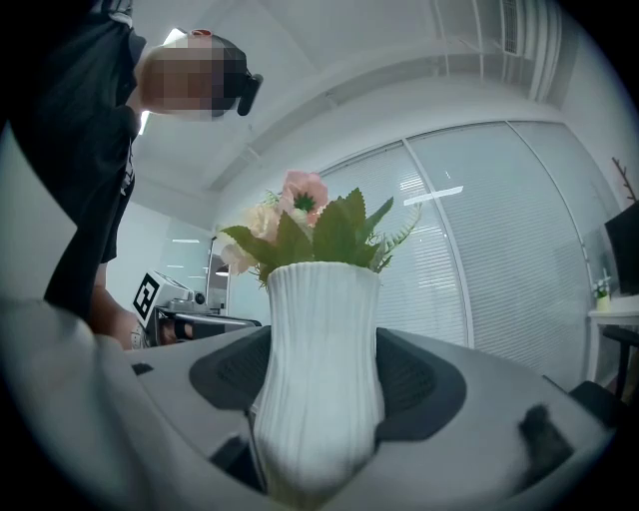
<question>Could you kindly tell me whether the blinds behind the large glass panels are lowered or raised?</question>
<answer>They are lowered.</answer>
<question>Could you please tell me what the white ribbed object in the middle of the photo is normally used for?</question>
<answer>It is a vase, normally used for holding and displaying flowers.</answer>
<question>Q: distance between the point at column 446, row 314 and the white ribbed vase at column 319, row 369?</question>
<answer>Roughly 96 cm</answer>
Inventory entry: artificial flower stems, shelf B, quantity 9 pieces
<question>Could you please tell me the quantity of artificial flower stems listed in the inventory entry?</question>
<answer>9 pieces</answer>
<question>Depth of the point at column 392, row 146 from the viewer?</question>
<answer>Roughly 107 cm</answer>
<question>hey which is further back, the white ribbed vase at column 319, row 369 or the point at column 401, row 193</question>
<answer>The point at column 401, row 193</answer>
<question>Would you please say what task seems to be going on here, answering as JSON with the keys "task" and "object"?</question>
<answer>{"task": "handling or positioning an object with a gripper", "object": "vase of flowers"}</answer>
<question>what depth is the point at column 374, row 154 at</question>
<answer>Roughly 115 cm</answer>
